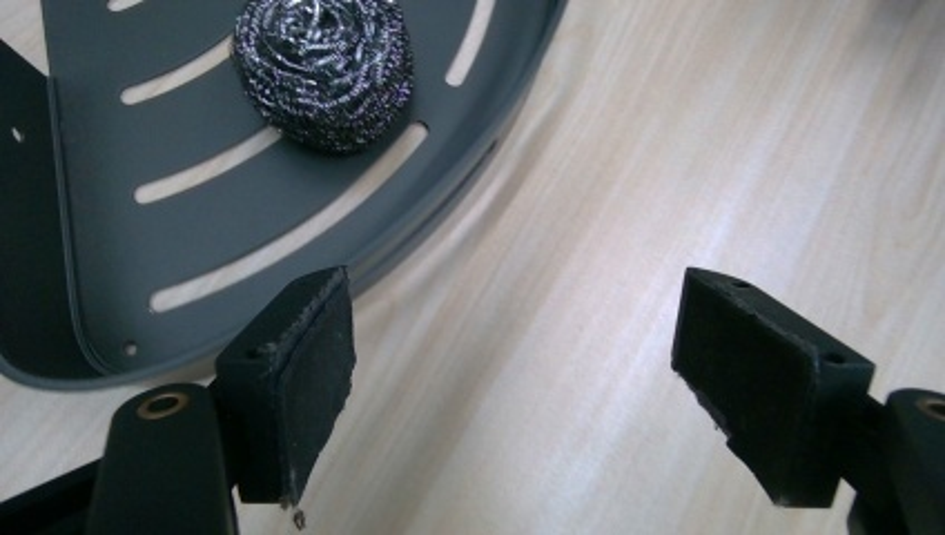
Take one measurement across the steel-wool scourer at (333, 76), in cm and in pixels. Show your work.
Real span ≈ 5.4 cm
Opposite edges: (244, 76), (411, 76)
Apparent span = 411 - 244 = 167 px
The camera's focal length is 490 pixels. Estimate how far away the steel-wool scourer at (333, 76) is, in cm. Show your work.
Distance = focal length * real span / apparent span = 490 * 5.4 / 167 = 15.8 cm
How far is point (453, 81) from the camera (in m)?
0.199
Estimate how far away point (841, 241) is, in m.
0.204
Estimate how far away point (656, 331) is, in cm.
18.5
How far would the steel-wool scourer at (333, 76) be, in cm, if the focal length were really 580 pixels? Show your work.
Distance = focal length * real span / apparent span = 580 * 5.4 / 167 = 18.8 cm
